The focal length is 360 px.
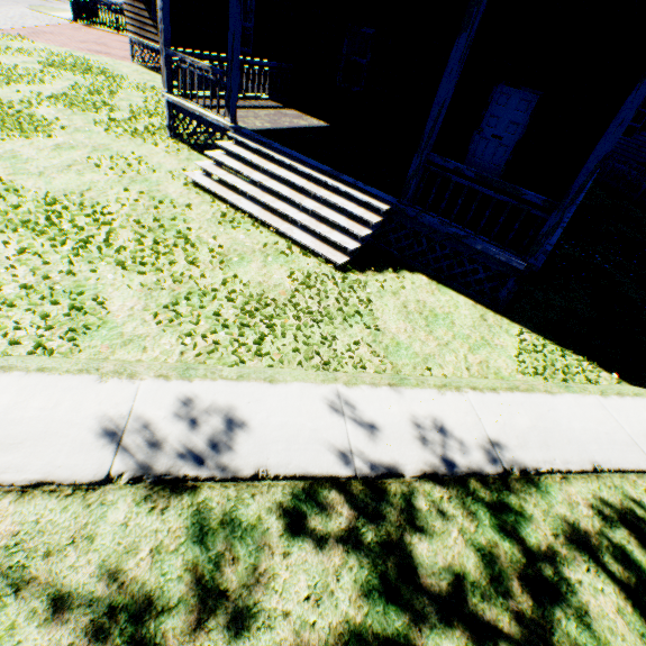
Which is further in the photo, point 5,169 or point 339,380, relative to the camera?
point 5,169

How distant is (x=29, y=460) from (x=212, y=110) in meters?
9.67

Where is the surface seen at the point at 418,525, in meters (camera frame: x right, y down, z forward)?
(0.89, 1.88, 3.32)

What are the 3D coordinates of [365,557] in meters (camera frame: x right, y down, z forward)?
(0.36, 1.98, 3.02)

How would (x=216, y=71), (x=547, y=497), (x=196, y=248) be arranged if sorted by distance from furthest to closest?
(x=216, y=71) → (x=196, y=248) → (x=547, y=497)

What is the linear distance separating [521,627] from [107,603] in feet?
10.4

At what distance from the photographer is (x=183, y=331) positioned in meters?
4.69

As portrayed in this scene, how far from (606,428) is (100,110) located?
47.6 feet

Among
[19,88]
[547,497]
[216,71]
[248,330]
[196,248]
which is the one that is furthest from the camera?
[19,88]

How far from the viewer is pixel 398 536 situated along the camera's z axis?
3.21 m

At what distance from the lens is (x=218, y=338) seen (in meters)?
4.74

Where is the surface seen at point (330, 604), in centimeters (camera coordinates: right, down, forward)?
(6, 215, 272)

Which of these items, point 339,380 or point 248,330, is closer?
point 339,380

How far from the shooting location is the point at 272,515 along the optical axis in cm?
312

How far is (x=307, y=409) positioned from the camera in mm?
4056

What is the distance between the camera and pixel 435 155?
6.37m

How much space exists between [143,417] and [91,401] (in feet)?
1.78

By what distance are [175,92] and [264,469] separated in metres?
10.7

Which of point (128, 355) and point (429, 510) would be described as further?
point (128, 355)

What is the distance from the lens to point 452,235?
260 inches

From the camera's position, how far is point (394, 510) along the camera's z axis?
3382 millimetres

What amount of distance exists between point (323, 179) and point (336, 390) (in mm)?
4913

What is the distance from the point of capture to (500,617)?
290 cm
